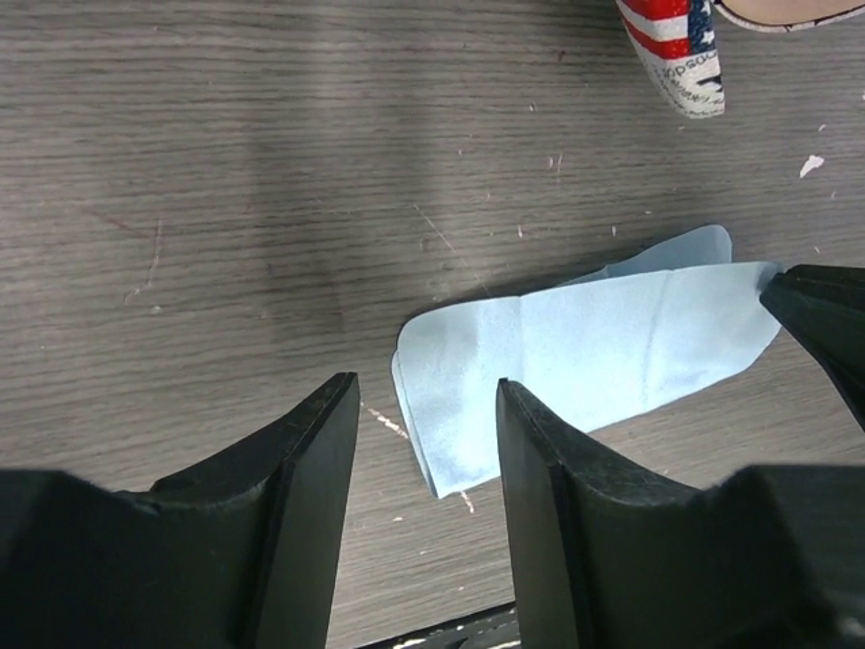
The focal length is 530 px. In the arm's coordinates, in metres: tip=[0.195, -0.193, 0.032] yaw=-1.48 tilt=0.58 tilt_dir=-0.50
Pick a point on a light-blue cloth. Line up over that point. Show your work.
Light-blue cloth: at (638, 334)
Where the gripper would land: (405, 358)
Gap right in the image ≈ 0.083 m
Gap up in the image ≈ -0.001 m
Image right, in the arm's axes = (cos(yaw), sin(yaw)) = (cos(-1.48), sin(-1.48)) = (0.091, -0.996)
Image up, in the arm's axes = (-sin(yaw), cos(yaw)) = (0.996, 0.091)
Move = gap right × image right + gap up × image up = 0.083 × (0.091, -0.996) + (-0.001) × (0.996, 0.091) = (0.007, -0.083) m
Goal = tip + move = (0.195, -0.193) + (0.007, -0.083) = (0.202, -0.276) m
Distance to move = √(0.007² + (-0.083)²) = 0.083 m
Lined up to begin with (within 0.02 m)? 0.083 ≥ 0.02, so no
